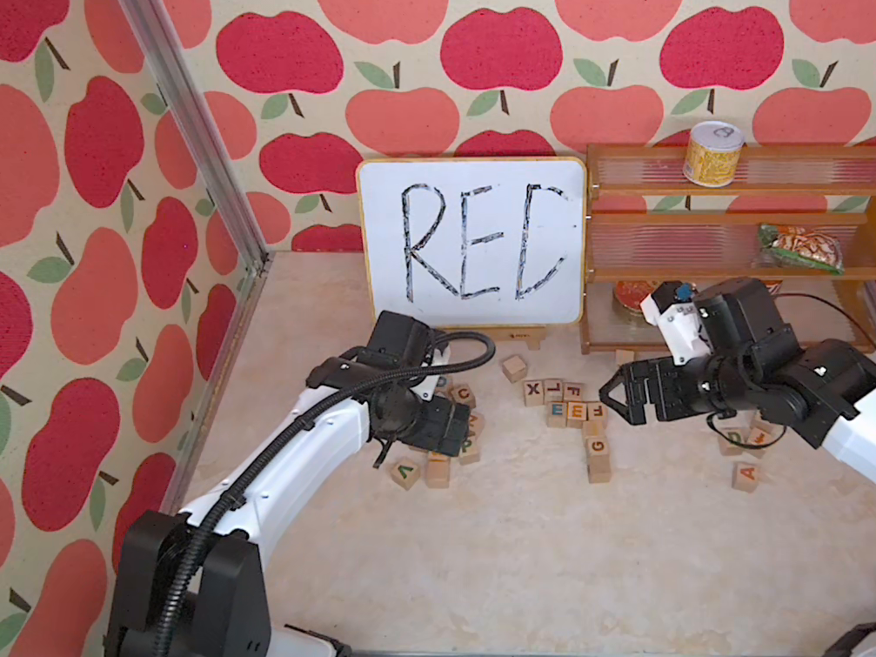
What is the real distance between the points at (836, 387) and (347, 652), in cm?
56.6
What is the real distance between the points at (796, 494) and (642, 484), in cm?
22.4
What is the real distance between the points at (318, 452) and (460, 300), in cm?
52.2
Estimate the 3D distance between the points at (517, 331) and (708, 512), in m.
0.398
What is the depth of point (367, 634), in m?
0.809
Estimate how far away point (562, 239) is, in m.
0.994
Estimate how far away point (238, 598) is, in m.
0.420
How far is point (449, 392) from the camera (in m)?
1.004
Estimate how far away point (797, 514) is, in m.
0.906
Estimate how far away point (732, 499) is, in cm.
92.6
